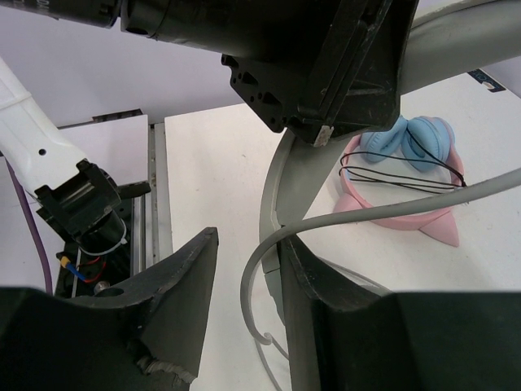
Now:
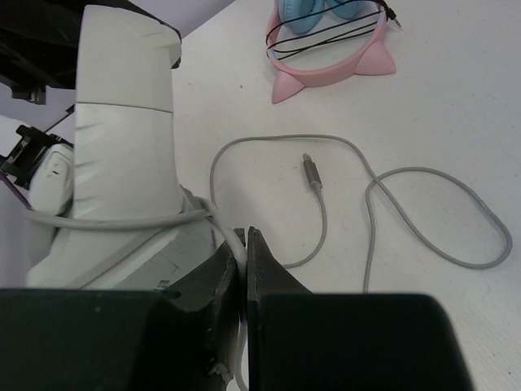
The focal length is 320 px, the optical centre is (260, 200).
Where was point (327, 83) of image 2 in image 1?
[391, 227]
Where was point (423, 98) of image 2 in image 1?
[482, 287]
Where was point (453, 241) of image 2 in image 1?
out of view
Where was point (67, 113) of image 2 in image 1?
[91, 120]
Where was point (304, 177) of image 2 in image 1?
hidden
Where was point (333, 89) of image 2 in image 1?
[395, 235]
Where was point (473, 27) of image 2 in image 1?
out of view
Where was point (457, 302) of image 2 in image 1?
out of view
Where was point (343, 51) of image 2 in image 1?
[410, 200]
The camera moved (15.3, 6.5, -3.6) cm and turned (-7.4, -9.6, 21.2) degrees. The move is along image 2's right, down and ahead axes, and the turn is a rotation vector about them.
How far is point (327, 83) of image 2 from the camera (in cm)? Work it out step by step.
In image 1: (391, 227)
Lens distortion: small
With the camera's turn undone = (391, 227) rotated by (7.4, 9.6, -21.2) degrees = (452, 122)
Shift in x = 452 - 327 = 125 px
Pixels from centre = 452 - 260 = 192 px
Depth = (focal length * move right - pixels from centre * move ahead) / shift = (320 * 15.3 - 192 * (-3.6)) / 125 = (4896 - (-691.2)) / 125 = 5587.2 / 125 = 44.7 cm
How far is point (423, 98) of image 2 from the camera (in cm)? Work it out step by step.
In image 1: (482, 287)
Lens distortion: small
With the camera's turn undone = (482, 287) rotated by (7.4, 9.6, -21.2) degrees = (581, 147)
Shift in x = 581 - 423 = 158 px
Pixels from centre = 581 - 260 = 321 px
Depth = (focal length * move right - pixels from centre * move ahead) / shift = (320 * 15.3 - 321 * (-3.6)) / 158 = (4896 - (-1155.6)) / 158 = 6051.6 / 158 = 38.3 cm
